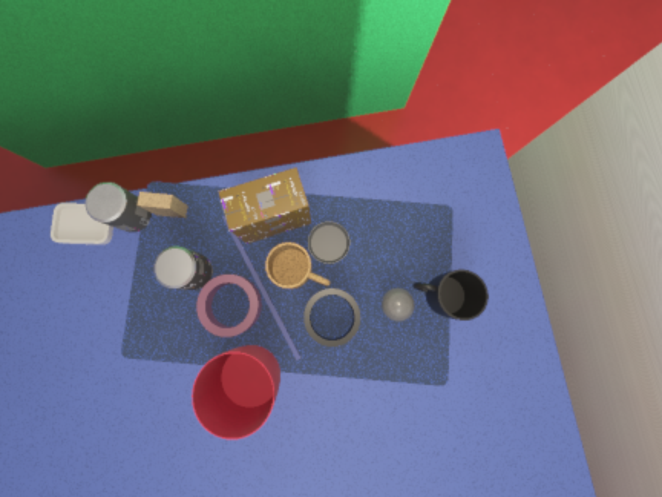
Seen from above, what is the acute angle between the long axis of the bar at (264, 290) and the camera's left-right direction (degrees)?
61

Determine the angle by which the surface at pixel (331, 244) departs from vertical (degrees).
90

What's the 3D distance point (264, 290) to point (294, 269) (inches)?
3

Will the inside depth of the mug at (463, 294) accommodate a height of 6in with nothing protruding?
No

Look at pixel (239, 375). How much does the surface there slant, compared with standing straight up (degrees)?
90

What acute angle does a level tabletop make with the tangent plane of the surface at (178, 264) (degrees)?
0

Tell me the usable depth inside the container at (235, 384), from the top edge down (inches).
6

